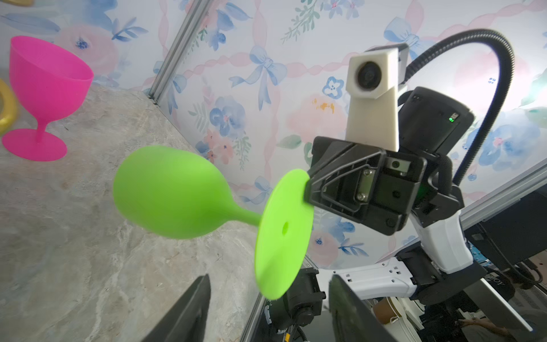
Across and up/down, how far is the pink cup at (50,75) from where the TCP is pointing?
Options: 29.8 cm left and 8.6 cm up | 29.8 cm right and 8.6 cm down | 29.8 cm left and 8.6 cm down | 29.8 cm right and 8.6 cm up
29.8 cm left and 8.6 cm up
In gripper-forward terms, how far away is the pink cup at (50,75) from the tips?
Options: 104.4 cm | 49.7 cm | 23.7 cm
23.7 cm
